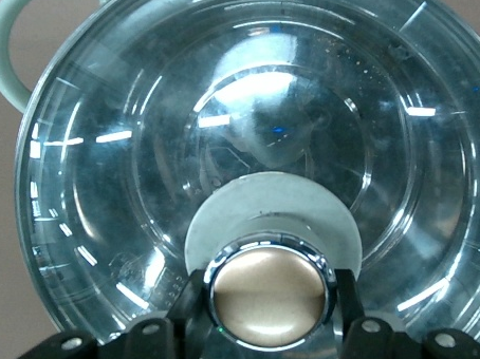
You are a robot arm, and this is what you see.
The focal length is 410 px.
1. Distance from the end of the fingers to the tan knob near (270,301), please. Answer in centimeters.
2.6 centimeters
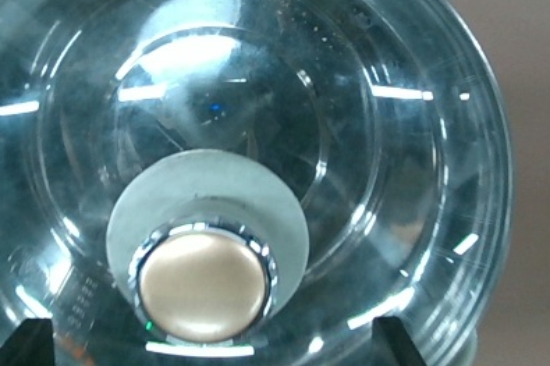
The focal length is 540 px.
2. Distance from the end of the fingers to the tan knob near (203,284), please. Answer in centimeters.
1.4 centimeters
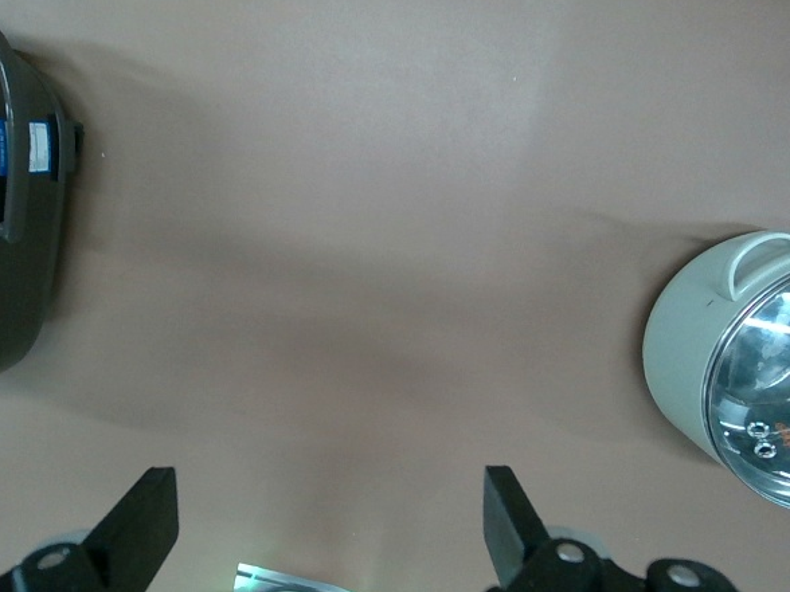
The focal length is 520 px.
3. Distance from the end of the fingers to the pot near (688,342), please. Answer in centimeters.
44.8 centimeters
